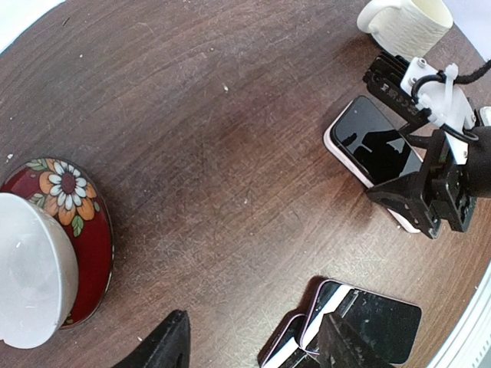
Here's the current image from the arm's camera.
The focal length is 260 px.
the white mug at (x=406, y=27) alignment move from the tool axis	Right: 18.4 cm, up: 17.3 cm.
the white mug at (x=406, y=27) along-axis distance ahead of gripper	23.2 cm.
